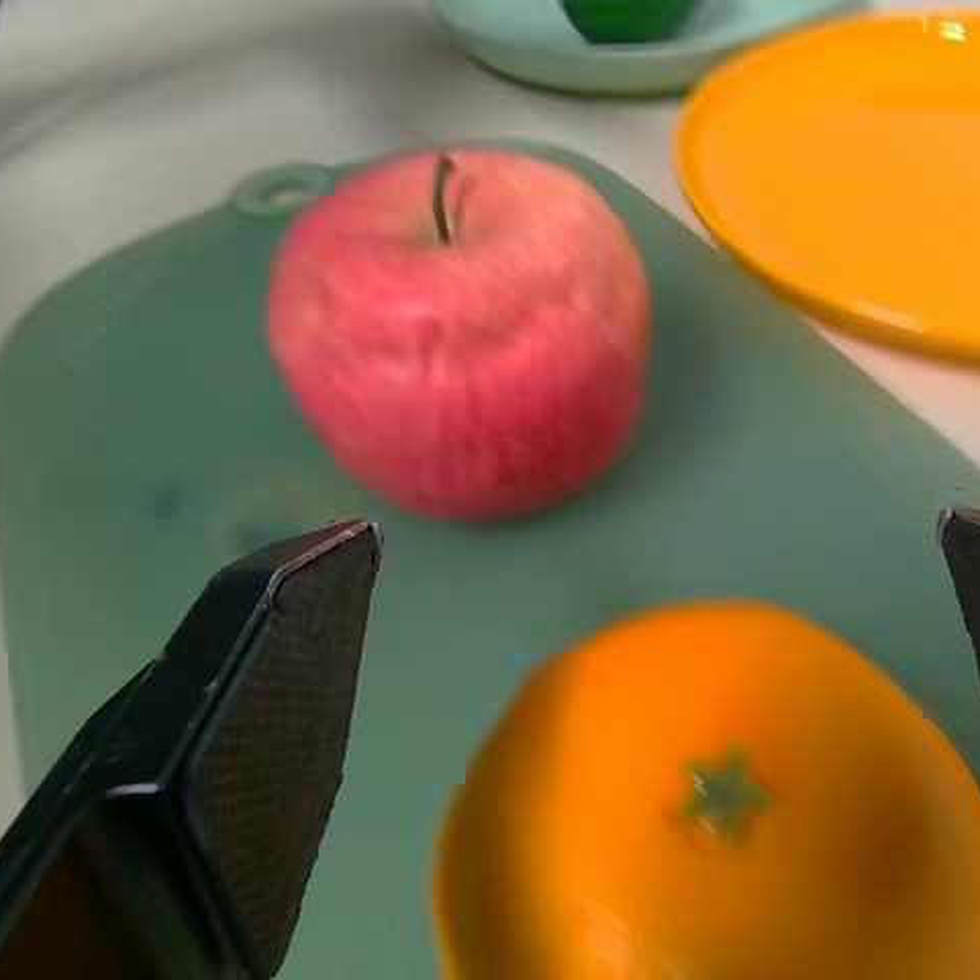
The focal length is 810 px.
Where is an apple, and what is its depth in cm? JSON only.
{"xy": [460, 337], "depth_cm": 14.2}
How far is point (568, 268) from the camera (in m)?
0.147
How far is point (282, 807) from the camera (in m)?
0.070
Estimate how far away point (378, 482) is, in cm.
16.2
